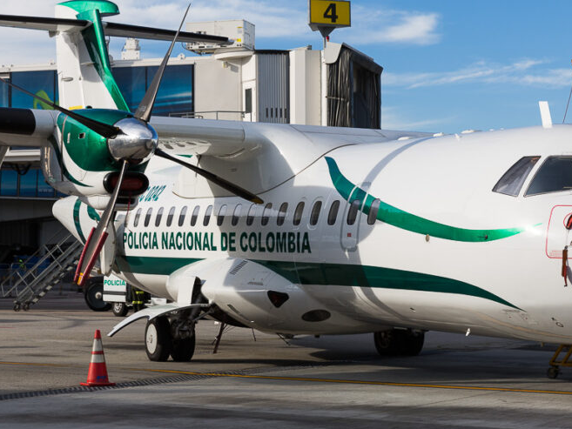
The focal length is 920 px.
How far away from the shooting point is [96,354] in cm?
1227

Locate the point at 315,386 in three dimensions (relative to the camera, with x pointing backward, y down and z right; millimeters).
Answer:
(-12204, 2293, 394)

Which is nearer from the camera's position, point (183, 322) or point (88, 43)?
point (183, 322)

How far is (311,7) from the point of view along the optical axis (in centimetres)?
3224

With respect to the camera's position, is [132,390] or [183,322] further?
[183,322]

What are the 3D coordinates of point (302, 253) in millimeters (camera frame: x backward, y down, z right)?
(-13733, 585, 248)

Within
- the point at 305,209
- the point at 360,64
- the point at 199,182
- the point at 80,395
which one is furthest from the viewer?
the point at 360,64

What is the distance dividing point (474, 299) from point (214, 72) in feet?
82.5

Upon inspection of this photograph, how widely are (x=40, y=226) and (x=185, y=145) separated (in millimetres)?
42153

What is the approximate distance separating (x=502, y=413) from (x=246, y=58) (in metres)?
24.7

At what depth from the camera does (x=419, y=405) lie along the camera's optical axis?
10.2 meters

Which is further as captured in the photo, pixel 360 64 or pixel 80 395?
pixel 360 64

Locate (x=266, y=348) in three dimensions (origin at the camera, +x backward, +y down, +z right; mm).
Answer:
(-18138, 2640, -375)

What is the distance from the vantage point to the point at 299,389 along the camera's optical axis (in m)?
11.9

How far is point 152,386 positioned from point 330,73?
20.7 metres

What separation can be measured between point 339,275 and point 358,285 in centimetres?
42

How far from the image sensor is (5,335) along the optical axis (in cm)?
2140

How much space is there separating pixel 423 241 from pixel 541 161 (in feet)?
6.02

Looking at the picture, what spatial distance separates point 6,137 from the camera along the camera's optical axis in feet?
48.8

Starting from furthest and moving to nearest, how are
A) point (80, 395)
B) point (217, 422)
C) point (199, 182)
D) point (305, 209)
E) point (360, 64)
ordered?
1. point (360, 64)
2. point (199, 182)
3. point (305, 209)
4. point (80, 395)
5. point (217, 422)

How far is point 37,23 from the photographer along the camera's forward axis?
17902 millimetres

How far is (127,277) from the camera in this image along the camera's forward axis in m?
18.5

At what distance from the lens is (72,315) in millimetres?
28987
